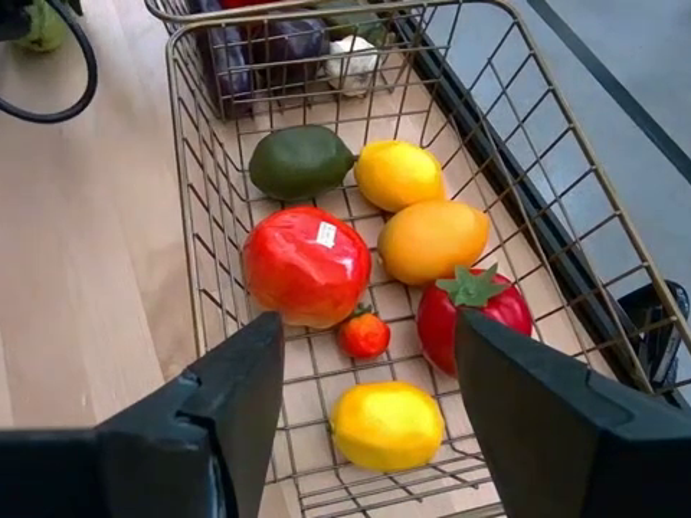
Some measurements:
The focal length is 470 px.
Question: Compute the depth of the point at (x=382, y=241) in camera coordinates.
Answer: 33.2 cm

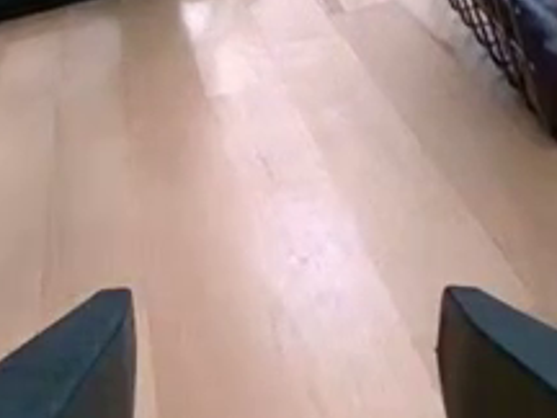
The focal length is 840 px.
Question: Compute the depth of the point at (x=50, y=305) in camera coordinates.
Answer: 33.4 cm

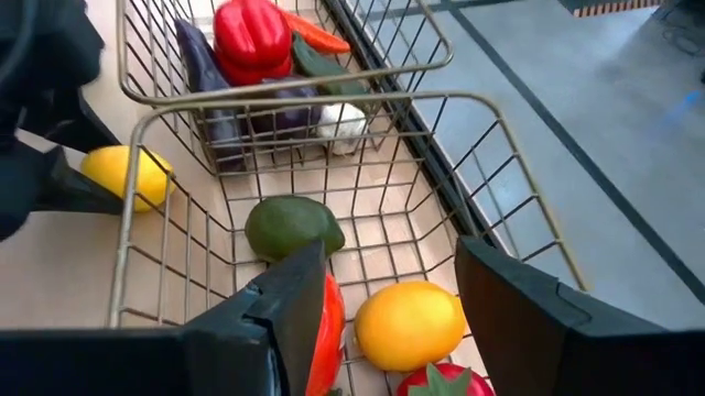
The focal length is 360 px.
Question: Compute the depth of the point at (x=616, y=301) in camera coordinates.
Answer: 129.0 cm

